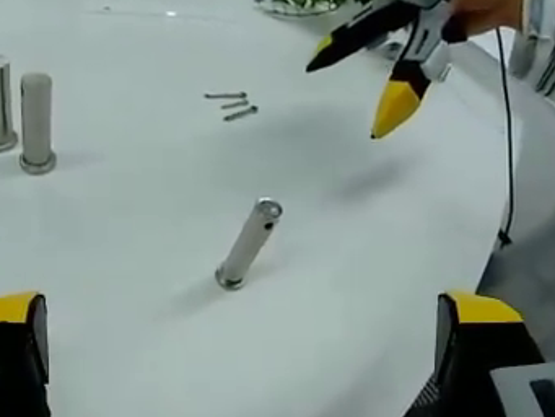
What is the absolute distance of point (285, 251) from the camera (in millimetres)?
235

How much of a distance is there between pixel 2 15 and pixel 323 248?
0.475m

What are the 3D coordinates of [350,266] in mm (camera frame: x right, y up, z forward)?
(54, -43, 250)

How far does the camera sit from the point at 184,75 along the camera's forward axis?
349mm

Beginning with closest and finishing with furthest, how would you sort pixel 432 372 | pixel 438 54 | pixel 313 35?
pixel 432 372
pixel 438 54
pixel 313 35

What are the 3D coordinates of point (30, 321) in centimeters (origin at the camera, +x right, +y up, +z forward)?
(-6.7, -3.5, 7.5)

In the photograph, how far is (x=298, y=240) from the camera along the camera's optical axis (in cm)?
24.7

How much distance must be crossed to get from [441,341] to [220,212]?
17.0cm

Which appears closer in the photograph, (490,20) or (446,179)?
(490,20)

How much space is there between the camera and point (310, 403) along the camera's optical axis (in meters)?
0.164

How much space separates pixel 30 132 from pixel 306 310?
0.658 ft

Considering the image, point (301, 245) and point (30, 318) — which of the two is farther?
point (301, 245)

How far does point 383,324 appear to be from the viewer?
0.222 meters

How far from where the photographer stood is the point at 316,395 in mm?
169

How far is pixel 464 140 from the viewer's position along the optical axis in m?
0.621

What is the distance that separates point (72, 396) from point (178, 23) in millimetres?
509

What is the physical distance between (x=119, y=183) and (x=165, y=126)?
0.271 feet

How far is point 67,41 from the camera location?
1.001ft

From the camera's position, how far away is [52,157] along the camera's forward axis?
0.196 m

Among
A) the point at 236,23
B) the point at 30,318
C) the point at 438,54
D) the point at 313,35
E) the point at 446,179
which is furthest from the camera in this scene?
the point at 313,35

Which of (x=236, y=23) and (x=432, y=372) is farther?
(x=236, y=23)

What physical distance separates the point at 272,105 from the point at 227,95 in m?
0.056

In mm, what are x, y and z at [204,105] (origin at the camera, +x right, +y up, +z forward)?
(-71, 101, 322)
